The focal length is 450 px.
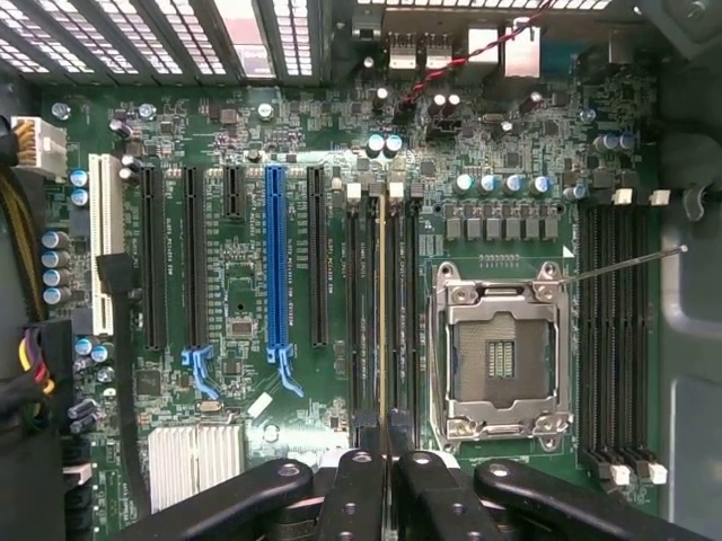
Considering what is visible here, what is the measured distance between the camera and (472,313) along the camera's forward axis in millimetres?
229

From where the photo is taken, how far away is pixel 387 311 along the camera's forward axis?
0.752 feet

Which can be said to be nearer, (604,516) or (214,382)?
(604,516)

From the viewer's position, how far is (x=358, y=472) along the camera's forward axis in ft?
0.332

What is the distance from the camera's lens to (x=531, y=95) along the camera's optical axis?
0.224 metres

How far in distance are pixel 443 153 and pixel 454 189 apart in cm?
2.0

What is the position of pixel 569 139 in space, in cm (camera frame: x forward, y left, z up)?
(23.7, -11.3, 7.4)

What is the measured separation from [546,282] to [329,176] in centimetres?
12.6

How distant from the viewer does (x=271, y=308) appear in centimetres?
21.8

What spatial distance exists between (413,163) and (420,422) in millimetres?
135

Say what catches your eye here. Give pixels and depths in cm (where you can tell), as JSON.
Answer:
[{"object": "empty processor socket", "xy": [499, 355], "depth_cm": 23.4}, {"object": "ram", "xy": [382, 316]}, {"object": "green motherboard", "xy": [247, 282], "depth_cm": 22.7}]

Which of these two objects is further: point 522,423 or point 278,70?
point 522,423

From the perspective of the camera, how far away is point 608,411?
0.237 m

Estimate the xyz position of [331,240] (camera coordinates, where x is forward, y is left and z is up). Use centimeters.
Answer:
(22.9, 1.5, 1.8)

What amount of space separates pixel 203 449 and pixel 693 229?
273 millimetres

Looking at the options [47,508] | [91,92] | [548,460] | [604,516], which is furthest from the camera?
[548,460]

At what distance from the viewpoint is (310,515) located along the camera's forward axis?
0.097 meters

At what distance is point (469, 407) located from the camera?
23.1 centimetres
